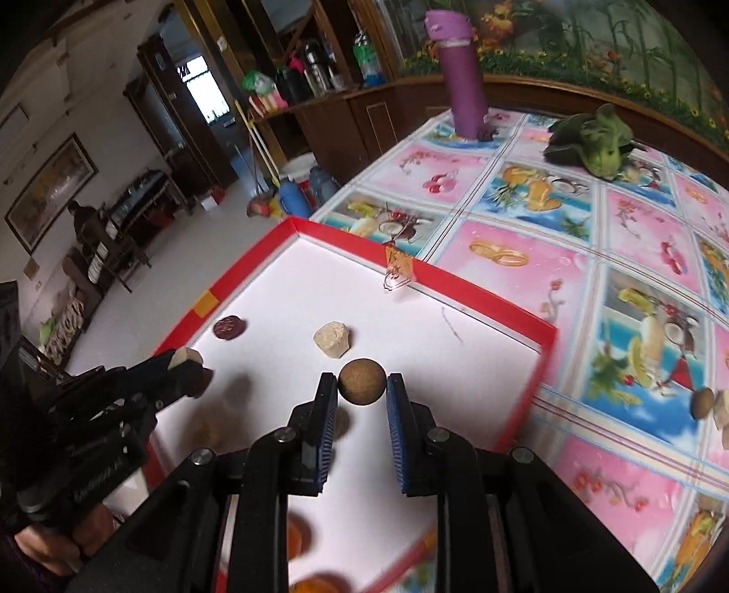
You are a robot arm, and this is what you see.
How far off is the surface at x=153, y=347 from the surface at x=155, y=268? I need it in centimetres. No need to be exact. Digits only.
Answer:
126
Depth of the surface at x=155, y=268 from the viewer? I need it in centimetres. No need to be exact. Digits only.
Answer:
232
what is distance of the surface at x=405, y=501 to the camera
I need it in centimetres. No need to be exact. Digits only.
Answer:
12
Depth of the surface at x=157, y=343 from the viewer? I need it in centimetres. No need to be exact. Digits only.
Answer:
154
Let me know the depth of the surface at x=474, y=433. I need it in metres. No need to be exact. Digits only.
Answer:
0.14
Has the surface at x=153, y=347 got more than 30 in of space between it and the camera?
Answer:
Yes
